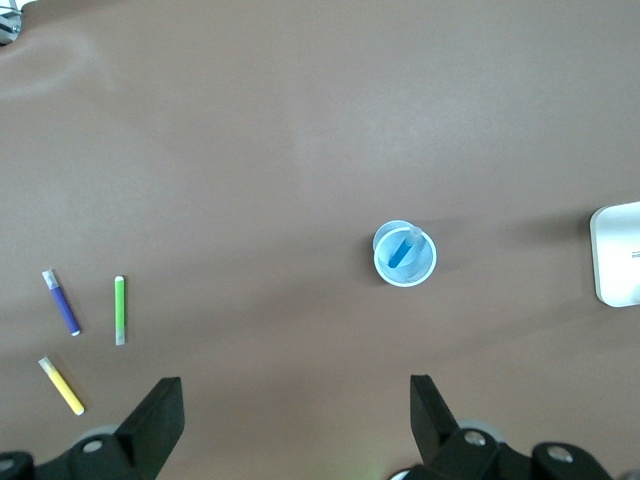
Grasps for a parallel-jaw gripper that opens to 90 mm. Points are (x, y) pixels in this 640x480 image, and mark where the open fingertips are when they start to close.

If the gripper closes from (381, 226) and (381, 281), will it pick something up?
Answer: Yes

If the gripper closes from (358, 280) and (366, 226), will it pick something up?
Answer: No

